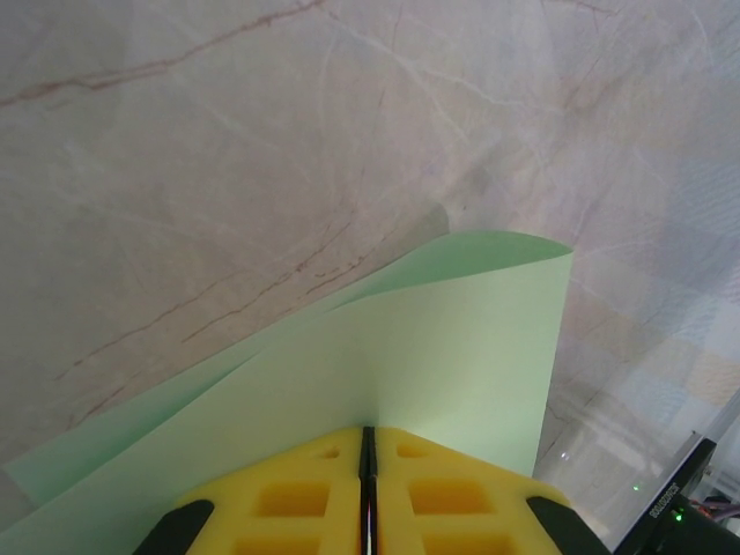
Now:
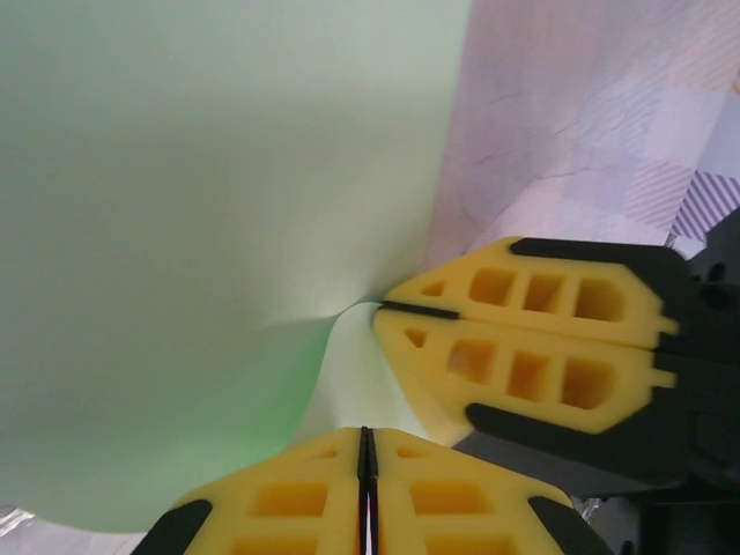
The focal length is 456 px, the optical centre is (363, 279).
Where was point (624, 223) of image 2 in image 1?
[722, 347]
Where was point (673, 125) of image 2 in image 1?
out of view
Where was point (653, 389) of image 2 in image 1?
out of view
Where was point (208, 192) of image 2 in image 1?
hidden
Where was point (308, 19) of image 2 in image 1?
[441, 369]
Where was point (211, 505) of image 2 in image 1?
on the gripper
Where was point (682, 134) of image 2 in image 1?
out of view
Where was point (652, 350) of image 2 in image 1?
out of view
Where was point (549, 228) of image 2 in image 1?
[637, 389]
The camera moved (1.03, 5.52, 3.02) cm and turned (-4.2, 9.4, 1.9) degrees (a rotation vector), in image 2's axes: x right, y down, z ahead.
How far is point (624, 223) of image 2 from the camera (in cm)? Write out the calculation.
Match in image 1: (722, 347)
Lens distortion: small
With the camera's turn undone = (722, 347) rotated by (4.2, -9.4, -1.9) degrees = (613, 298)
Shift in y = 298 - 223 = 75 px
Pixels from centre = 298 - 279 = 19 px
Depth = (focal length × move down - pixels from centre × move ahead) / shift = (456 × 5.52 - 19 × 3.02) / 75 = (2517.12 - 57.38) / 75 = 2459.74 / 75 = 32.8 cm
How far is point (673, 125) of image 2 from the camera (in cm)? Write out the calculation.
Match in image 1: out of view, so can't triangulate
Depth by eye ≈ 30.7 cm
